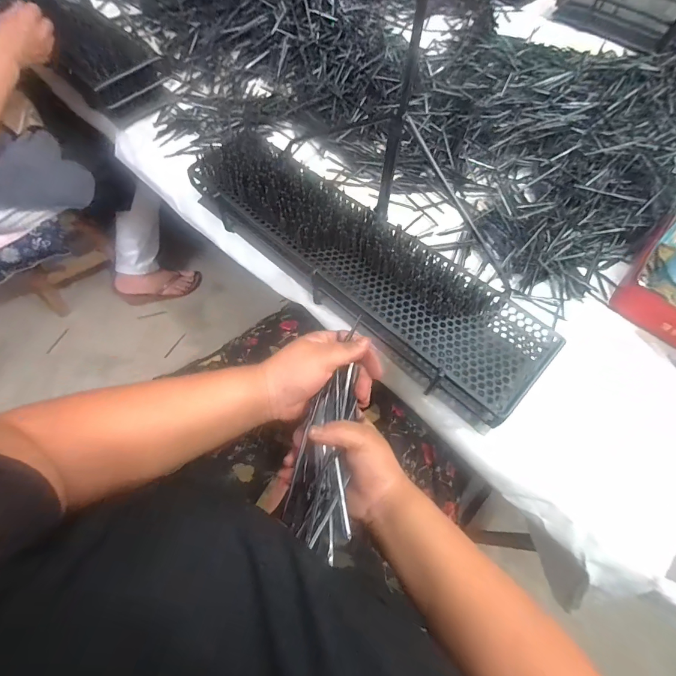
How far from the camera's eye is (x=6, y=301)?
1.091 meters

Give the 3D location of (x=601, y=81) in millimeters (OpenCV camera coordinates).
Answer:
(564, -548, 777)

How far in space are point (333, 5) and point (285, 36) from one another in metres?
0.122

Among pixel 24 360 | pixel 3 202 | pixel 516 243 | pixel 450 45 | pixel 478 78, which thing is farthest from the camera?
pixel 24 360

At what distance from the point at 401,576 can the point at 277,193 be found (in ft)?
1.630

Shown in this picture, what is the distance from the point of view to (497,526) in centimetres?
84.9

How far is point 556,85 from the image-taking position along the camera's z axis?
782 millimetres

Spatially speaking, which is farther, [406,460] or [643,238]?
[643,238]

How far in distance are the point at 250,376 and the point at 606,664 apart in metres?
1.032

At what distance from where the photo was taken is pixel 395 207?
665 millimetres

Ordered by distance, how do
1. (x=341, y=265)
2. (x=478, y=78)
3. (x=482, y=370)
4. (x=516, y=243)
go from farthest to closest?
(x=478, y=78) > (x=516, y=243) > (x=341, y=265) > (x=482, y=370)

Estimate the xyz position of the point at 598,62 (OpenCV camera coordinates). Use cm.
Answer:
(57.4, -60.9, 80.3)

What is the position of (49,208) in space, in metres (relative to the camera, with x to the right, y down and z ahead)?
(-0.649, -0.292, 0.818)

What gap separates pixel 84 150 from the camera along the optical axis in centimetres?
89.1

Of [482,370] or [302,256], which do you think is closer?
[482,370]

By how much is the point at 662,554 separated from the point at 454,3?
1.361m

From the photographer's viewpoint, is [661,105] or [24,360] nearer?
[661,105]

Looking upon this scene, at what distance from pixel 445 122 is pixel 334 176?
24.5 centimetres

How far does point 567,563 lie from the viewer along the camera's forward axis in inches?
18.23

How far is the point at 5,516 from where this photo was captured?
0.216 m

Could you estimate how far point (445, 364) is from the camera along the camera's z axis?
44.6cm

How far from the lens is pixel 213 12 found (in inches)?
34.72

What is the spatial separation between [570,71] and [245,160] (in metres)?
0.761
